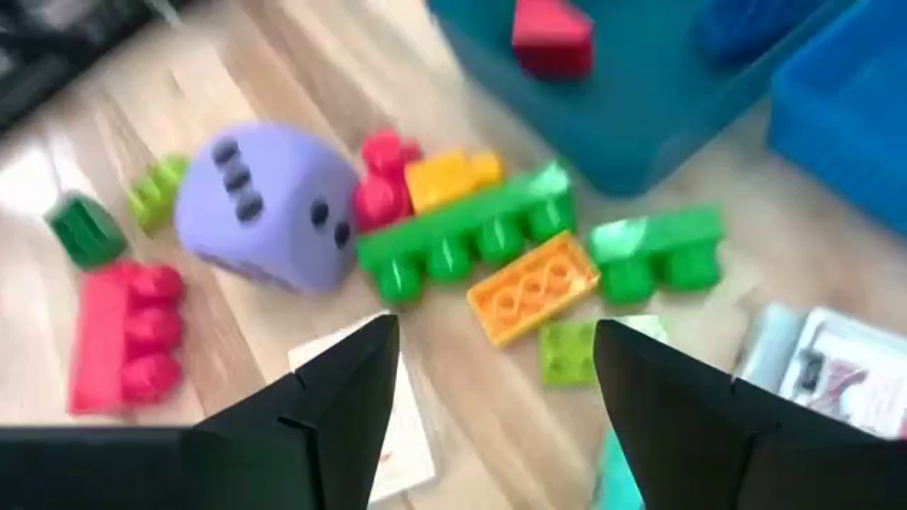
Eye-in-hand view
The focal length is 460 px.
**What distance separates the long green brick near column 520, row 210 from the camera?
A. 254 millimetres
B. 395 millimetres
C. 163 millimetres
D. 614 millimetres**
A

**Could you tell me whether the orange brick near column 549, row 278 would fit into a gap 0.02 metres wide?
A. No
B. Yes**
A

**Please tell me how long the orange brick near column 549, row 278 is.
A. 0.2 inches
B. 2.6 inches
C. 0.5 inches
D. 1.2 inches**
B

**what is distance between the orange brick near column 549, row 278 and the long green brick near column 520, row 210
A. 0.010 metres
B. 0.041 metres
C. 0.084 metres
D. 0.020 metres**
B

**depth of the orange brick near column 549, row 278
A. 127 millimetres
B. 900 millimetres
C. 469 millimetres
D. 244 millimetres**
D

